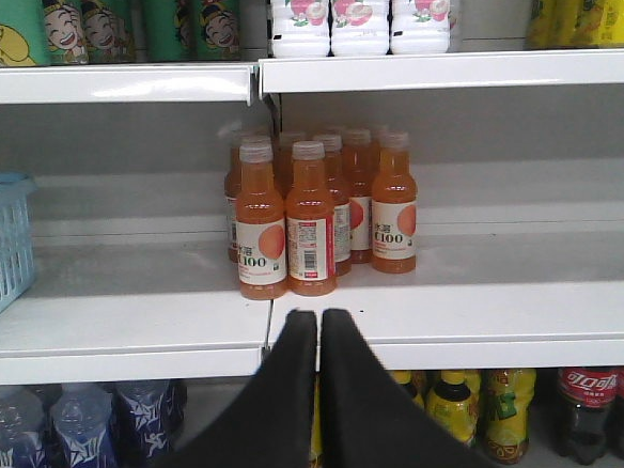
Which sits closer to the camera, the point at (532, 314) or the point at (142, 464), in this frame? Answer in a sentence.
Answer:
That's the point at (532, 314).
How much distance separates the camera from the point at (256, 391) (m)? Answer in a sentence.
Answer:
The point at (256, 391) sits about 0.083m away.
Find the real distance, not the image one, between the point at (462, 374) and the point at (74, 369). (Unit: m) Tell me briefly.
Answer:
Estimated: 0.464m.
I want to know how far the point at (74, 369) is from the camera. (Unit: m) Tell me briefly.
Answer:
Estimated at 0.579m.
